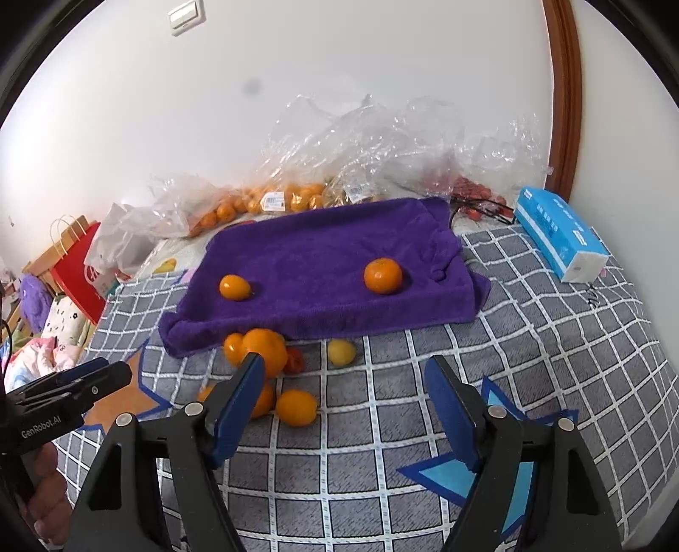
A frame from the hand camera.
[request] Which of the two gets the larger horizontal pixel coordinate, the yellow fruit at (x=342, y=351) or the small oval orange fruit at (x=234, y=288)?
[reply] The yellow fruit
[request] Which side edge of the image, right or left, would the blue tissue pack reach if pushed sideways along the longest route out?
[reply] Left
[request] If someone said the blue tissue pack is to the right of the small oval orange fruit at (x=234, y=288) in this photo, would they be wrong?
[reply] No
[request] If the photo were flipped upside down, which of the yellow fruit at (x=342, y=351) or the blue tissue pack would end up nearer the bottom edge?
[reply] The blue tissue pack
